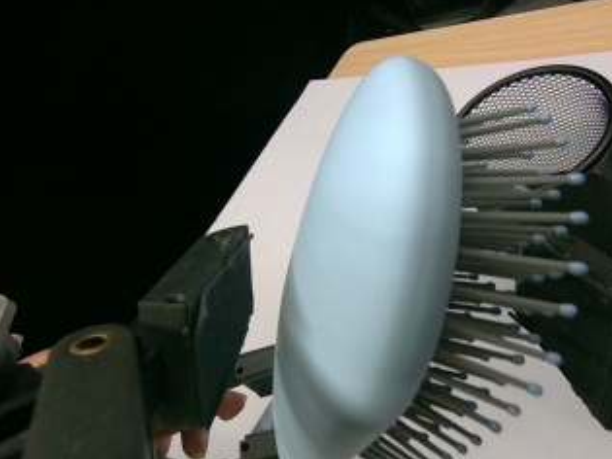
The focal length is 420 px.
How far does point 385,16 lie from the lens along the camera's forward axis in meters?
1.452

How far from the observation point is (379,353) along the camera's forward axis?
0.071 metres

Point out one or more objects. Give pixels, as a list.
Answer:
- hairbrush [374, 236]

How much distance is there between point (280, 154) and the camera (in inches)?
21.66

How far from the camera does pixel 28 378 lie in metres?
0.146

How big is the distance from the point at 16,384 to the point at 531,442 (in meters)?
0.237

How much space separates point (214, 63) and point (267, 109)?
235 millimetres

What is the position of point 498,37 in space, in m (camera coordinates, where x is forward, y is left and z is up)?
(0.438, -0.209, 0.208)

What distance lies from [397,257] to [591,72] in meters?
0.204

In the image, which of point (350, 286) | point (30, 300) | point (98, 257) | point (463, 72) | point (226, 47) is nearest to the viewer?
point (350, 286)

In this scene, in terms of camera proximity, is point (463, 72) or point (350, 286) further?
point (463, 72)

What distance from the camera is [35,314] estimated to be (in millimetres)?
1104

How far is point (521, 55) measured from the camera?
400 millimetres

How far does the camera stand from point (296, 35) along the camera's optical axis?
1.469 metres

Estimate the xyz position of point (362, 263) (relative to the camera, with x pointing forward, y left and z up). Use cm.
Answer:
(7.3, -1.0, -0.6)

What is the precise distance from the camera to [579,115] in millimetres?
225

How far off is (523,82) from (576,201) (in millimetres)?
80

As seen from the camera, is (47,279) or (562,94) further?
(47,279)
